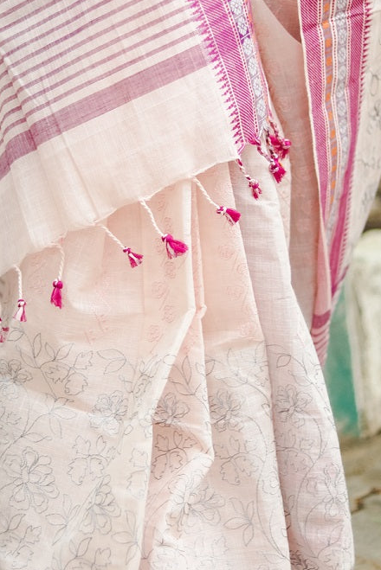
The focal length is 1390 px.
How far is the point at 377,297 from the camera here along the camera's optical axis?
10.6 feet

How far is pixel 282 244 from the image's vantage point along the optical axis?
80.7 inches

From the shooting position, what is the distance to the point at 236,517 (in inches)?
80.6

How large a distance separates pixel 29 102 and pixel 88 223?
0.66ft

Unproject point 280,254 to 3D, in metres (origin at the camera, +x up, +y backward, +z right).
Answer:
(0.04, -2.04, 0.13)

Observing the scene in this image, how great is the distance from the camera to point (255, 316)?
2010 millimetres

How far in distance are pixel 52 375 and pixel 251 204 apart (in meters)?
0.38

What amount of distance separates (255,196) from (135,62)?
269mm

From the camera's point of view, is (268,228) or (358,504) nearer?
(268,228)

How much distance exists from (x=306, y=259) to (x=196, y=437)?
413 millimetres

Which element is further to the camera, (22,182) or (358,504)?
(358,504)

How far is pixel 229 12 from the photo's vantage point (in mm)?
1945

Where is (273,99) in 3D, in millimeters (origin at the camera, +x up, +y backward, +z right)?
(288, -2133, 128)

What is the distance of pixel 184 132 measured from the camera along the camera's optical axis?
1901mm

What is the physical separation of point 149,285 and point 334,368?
122 cm

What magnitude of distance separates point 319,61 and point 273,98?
0.09m

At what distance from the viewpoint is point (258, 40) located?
2110 millimetres

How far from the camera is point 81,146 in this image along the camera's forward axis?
1.92 m

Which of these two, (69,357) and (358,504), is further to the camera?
(358,504)

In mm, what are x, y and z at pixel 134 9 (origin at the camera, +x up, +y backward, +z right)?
(384, -1916, -78)

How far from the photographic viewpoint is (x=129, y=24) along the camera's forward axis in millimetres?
1917
